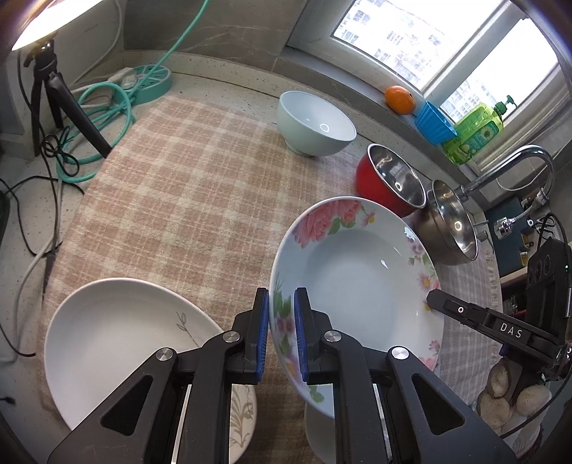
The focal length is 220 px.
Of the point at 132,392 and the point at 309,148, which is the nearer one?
the point at 132,392

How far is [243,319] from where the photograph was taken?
0.090 meters

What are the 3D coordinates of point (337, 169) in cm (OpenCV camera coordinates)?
(8.0, -9.8, 29.9)

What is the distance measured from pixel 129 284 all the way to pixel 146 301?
1.9 cm

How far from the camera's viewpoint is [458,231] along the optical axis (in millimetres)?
296

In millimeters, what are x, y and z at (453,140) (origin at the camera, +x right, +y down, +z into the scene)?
(455, -257, 407)

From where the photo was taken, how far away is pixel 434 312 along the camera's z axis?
0.164 metres

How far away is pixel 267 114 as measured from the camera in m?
0.346

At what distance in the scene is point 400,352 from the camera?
0.063 metres

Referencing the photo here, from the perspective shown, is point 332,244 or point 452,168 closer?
point 332,244

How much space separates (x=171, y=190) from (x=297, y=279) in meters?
0.153

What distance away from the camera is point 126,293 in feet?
0.426

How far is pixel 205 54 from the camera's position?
0.987 ft

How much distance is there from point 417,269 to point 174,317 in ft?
0.708

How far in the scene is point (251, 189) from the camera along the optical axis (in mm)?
230

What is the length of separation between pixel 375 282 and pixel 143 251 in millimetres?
205

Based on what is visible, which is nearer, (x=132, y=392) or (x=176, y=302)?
(x=132, y=392)
